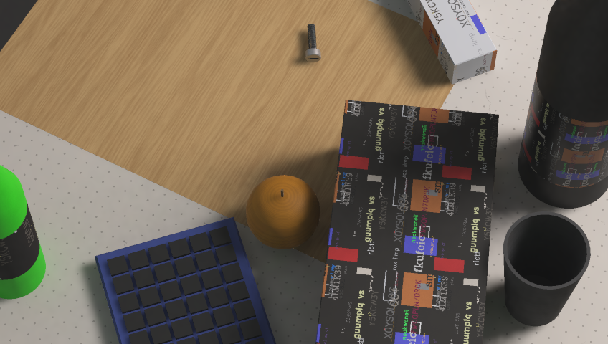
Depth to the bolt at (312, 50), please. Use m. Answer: 1.64 metres.
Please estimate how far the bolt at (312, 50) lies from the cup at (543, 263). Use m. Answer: 0.31 metres.
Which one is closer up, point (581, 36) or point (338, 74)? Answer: Point (581, 36).
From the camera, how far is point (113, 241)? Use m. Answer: 1.56 metres.
